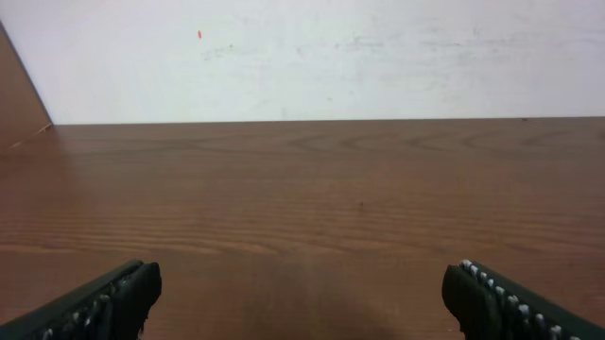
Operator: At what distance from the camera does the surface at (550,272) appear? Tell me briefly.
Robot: 29.4 centimetres from the camera.
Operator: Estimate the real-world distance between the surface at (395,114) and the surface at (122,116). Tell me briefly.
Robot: About 55.9 centimetres, straight-line.
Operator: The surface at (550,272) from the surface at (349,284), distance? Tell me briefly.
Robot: Approximately 19.6 centimetres.
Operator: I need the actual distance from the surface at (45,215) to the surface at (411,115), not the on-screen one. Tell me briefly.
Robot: I'd say 61.0 centimetres.
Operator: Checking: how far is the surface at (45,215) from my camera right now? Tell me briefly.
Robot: Roughly 39.2 centimetres.
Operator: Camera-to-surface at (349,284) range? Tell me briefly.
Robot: 29.1 centimetres from the camera.
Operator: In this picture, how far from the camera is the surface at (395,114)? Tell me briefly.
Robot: It's roughly 60.7 centimetres from the lens.
